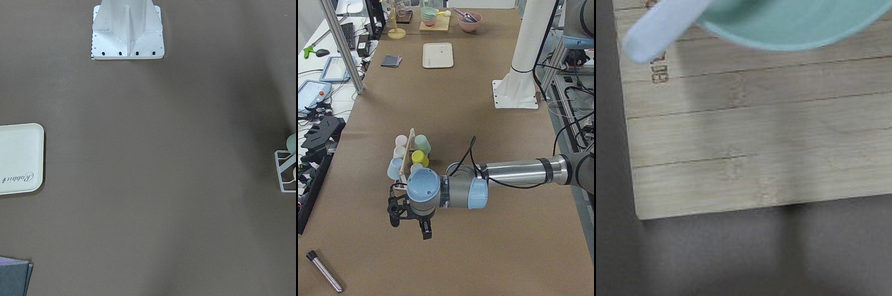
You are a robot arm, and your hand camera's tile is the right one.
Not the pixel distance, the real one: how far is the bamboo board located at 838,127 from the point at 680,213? 11.3 cm.
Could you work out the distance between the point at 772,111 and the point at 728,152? 3.8 cm.
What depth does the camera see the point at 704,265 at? 37.7 cm.
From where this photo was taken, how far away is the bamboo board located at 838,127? 35.9 cm.
